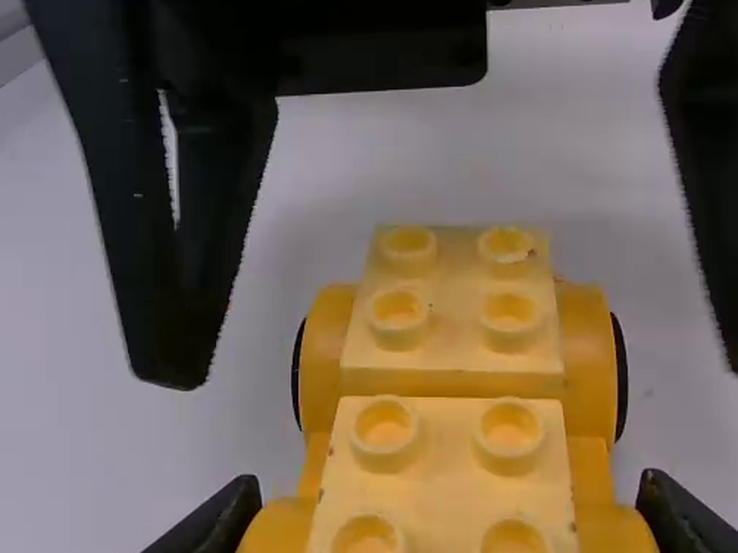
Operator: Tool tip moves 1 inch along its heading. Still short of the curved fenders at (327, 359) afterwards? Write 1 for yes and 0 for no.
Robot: 0
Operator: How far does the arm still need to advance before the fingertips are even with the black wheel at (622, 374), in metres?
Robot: About 0.019 metres.
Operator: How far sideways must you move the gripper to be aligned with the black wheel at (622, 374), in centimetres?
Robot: Around 3.1 centimetres right.
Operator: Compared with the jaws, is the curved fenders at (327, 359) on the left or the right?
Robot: The curved fenders at (327, 359)? left.
